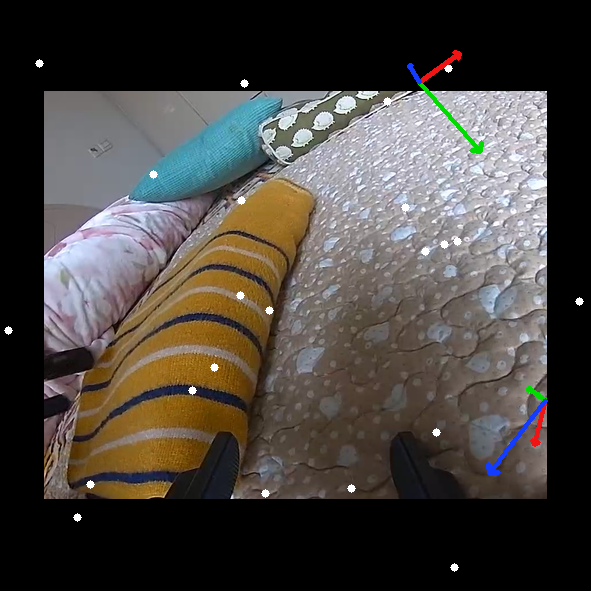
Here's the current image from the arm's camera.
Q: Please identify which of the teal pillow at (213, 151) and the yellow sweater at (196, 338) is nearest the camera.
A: Of the two, the teal pillow at (213, 151) and the yellow sweater at (196, 338), the one nearest the camera is the yellow sweater.
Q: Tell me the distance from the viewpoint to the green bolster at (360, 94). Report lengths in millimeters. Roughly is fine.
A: The photo places the green bolster at (360, 94) at a depth of 575 millimetres.
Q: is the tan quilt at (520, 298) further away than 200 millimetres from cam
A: no
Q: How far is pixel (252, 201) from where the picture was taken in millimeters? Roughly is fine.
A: Relative to the camera, pixel (252, 201) sits at a depth of 303 millimetres.
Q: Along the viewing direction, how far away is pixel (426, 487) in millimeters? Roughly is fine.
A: The depth of pixel (426, 487) is 72 millimetres.
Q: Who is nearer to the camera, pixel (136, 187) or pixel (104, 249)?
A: Between pixel (136, 187) and pixel (104, 249), the lens is nearest to pixel (104, 249).
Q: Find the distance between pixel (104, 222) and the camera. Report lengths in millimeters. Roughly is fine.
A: The photo places pixel (104, 222) at a depth of 707 millimetres.
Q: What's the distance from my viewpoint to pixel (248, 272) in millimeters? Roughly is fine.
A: Seen from the camera, pixel (248, 272) lies at a depth of 219 millimetres.
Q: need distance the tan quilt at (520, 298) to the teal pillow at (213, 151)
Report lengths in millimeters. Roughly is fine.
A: The actual distance between the tan quilt at (520, 298) and the teal pillow at (213, 151) is close to 750 millimetres.
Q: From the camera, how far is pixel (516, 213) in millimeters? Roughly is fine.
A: The estimated depth of pixel (516, 213) from the camera is 157 millimetres.
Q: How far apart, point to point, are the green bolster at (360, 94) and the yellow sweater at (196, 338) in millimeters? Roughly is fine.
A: A string stretched from the green bolster at (360, 94) to the yellow sweater at (196, 338) would measure 595 millimetres.
